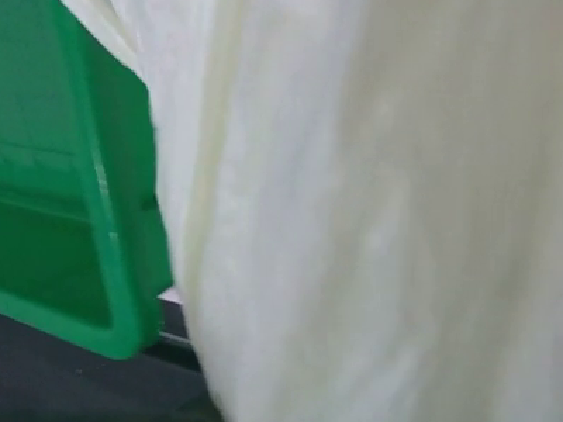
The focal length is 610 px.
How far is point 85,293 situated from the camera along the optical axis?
23.3cm

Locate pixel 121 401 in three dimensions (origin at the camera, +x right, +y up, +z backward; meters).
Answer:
(-0.086, -0.104, -0.338)

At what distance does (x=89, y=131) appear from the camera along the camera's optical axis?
0.588 ft

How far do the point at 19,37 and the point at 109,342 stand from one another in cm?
14.8

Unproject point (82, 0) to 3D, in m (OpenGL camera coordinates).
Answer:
(-0.046, 0.049, -0.149)

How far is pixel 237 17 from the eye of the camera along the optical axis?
11.3 centimetres

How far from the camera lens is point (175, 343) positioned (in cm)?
29.5

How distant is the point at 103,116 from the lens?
0.590 ft

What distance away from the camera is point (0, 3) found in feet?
0.91

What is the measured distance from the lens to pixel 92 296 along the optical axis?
23.1cm

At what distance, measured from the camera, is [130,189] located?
0.626ft

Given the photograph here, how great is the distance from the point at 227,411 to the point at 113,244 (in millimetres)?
123

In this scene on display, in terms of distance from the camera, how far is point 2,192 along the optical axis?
32.9 centimetres

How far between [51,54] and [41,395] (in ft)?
0.75

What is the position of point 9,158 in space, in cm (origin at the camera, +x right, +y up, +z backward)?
(-13.3, 2.6, -31.4)
